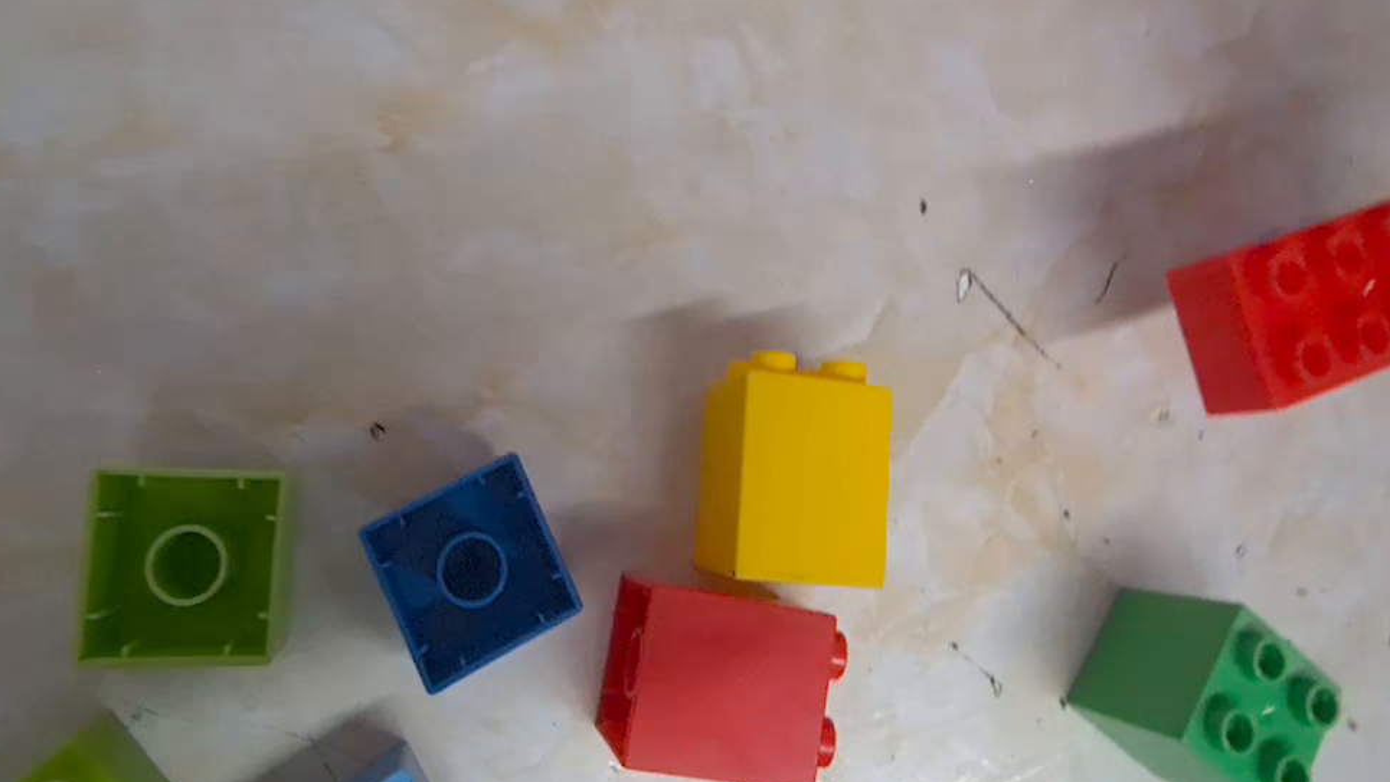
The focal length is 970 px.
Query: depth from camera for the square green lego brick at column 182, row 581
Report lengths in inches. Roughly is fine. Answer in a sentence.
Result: From where the picture was taken, the square green lego brick at column 182, row 581 is about 7 in away.
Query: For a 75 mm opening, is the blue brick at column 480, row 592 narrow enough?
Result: Yes.
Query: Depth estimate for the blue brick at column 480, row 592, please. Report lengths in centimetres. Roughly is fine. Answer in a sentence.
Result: The camera sees the blue brick at column 480, row 592 at a depth of 18 cm.
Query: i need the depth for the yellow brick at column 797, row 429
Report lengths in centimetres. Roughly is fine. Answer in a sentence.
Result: The distance from the camera to the yellow brick at column 797, row 429 is 19 cm.
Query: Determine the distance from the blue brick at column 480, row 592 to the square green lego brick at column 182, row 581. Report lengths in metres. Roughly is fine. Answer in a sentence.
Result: The actual distance between the blue brick at column 480, row 592 and the square green lego brick at column 182, row 581 is close to 0.05 m.
